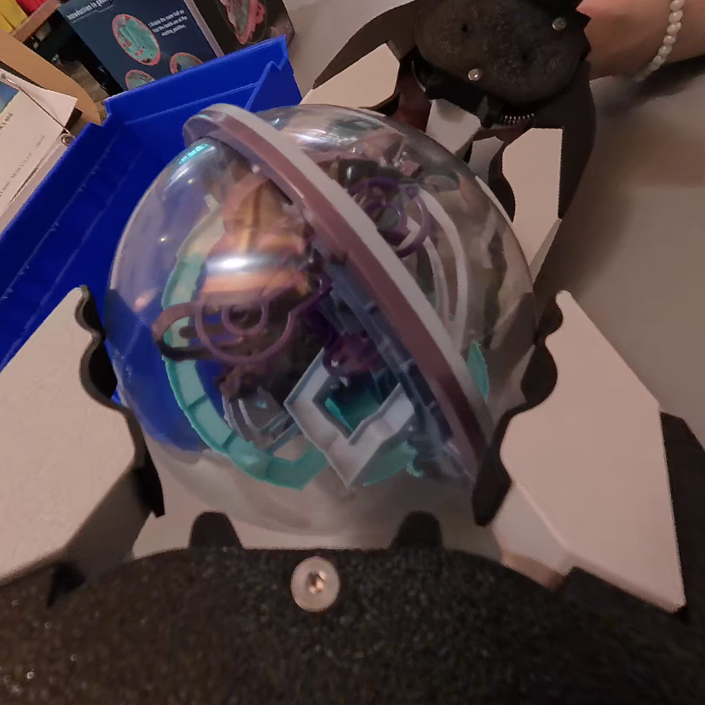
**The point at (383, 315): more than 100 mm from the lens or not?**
no

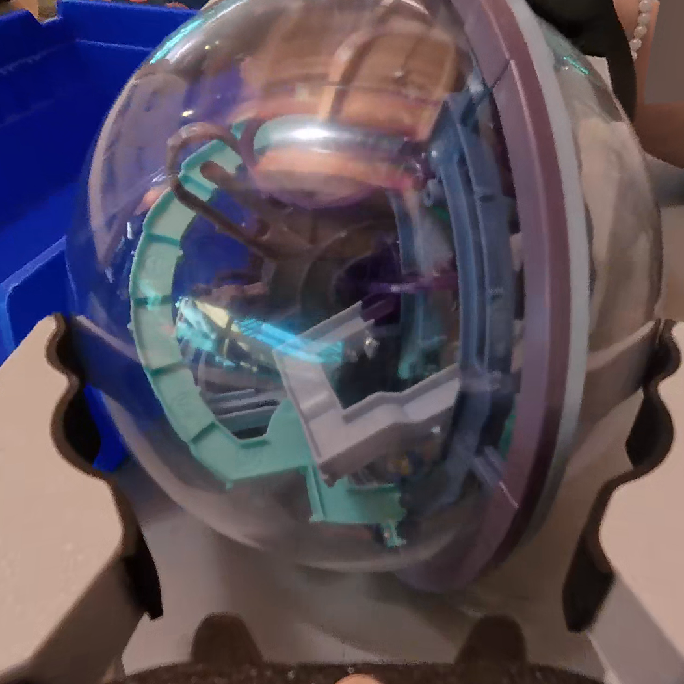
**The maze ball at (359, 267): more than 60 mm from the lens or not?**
yes

